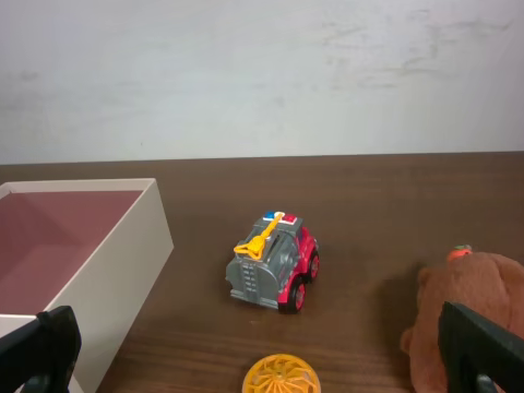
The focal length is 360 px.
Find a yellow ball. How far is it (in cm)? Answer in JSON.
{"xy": [283, 376], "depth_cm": 23.9}
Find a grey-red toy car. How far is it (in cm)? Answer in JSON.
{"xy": [275, 262], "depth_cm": 29.1}
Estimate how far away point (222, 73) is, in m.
0.58
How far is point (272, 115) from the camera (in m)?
0.60
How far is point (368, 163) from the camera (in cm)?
57.3
